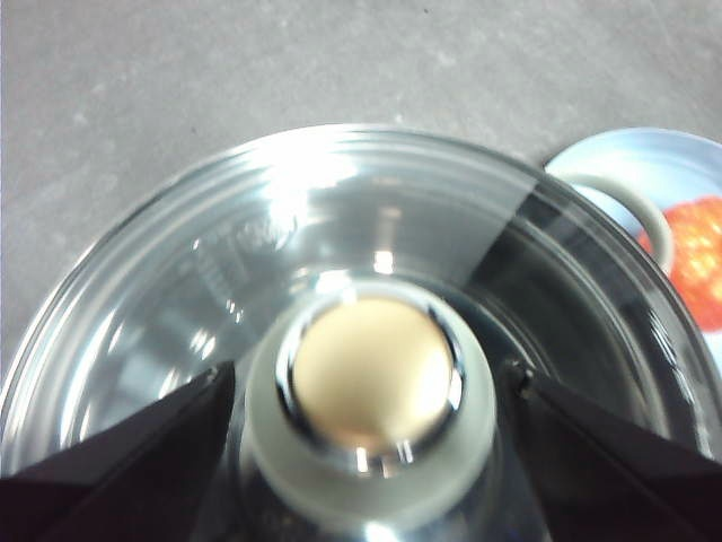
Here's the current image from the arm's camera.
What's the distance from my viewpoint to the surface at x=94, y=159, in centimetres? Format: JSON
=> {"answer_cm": 38.3}
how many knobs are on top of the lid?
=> just one
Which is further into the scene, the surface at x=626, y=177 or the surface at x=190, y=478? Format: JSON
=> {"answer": "surface at x=626, y=177"}
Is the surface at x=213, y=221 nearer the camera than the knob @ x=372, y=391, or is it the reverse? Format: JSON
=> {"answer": "knob @ x=372, y=391"}
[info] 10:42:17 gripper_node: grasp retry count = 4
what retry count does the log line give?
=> 4 retries
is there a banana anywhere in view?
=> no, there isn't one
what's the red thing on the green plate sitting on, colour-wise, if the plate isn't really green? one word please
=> blue
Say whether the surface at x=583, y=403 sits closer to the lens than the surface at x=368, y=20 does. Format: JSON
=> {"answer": true}
